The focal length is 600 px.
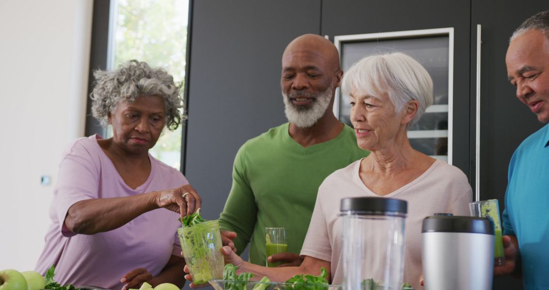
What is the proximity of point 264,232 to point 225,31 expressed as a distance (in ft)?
5.17

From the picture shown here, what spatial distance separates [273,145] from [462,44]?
1230 millimetres

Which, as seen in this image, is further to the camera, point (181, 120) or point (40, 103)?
point (40, 103)

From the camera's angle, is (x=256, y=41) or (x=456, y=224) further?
(x=256, y=41)

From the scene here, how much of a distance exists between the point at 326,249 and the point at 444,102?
4.92 ft

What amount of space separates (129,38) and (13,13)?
744mm

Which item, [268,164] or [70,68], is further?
[70,68]

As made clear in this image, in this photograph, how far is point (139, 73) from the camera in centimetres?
213

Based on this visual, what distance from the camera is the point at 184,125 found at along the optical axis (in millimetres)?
3389

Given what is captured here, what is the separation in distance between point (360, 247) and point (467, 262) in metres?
0.30

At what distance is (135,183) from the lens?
214 centimetres

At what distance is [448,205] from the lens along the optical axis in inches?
61.4

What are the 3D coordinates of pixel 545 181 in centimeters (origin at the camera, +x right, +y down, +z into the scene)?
(67, 9, 150)

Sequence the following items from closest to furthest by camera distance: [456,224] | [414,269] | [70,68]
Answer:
[456,224] < [414,269] < [70,68]

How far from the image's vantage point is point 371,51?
10.0 feet

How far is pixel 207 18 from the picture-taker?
3398mm

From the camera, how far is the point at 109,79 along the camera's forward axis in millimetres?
2164

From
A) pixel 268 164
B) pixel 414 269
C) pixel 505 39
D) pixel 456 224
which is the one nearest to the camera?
pixel 456 224

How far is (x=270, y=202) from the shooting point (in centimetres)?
212

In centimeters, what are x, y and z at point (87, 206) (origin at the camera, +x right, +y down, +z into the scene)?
(-55, 18, 179)

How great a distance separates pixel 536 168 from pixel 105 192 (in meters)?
1.33

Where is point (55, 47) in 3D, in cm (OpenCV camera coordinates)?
(-134, -60, 370)

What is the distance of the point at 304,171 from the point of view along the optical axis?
2107 mm
